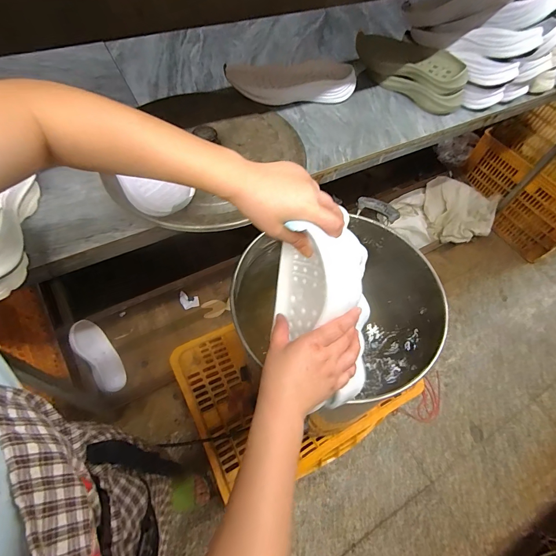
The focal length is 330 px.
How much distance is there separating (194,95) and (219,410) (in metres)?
0.810

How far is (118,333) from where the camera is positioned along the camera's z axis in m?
1.425

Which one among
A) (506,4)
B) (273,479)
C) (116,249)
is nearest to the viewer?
(273,479)

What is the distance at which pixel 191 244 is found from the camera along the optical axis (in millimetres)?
1632

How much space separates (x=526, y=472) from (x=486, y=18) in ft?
4.952

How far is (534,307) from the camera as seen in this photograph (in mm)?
1647

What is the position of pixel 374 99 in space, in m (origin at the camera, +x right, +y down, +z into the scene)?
(0.238, -0.443, 0.803)

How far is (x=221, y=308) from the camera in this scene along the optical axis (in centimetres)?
150.0

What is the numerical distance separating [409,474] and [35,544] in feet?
4.380

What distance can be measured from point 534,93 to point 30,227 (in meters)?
1.213

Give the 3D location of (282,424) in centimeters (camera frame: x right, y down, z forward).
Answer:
(0.4, 14.2, 32.0)

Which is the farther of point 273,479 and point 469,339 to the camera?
point 469,339

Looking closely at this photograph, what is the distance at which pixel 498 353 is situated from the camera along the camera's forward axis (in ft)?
4.948

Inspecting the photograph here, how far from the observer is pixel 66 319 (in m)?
1.535

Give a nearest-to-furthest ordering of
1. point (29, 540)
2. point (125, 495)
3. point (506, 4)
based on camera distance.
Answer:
point (29, 540) < point (125, 495) < point (506, 4)

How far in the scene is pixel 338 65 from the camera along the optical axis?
765 mm

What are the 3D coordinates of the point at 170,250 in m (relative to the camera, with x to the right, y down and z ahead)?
(-0.534, -0.137, 1.629)

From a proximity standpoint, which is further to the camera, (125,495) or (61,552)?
(125,495)

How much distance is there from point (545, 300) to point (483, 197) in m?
0.608

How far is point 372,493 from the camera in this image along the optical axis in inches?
46.64

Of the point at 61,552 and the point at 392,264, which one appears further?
the point at 392,264

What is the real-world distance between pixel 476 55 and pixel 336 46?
39.5 centimetres

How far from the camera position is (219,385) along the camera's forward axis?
967 millimetres
